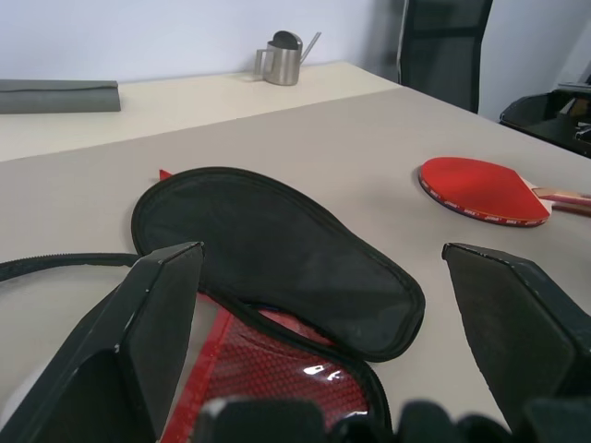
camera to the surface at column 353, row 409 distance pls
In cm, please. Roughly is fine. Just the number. 22
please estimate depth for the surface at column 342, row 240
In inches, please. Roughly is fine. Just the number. 13
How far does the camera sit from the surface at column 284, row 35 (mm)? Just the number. 687
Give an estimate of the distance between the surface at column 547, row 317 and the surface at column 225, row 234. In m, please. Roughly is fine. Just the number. 0.28
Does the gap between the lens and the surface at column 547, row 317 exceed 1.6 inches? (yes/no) yes
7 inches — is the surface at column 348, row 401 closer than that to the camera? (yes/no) no
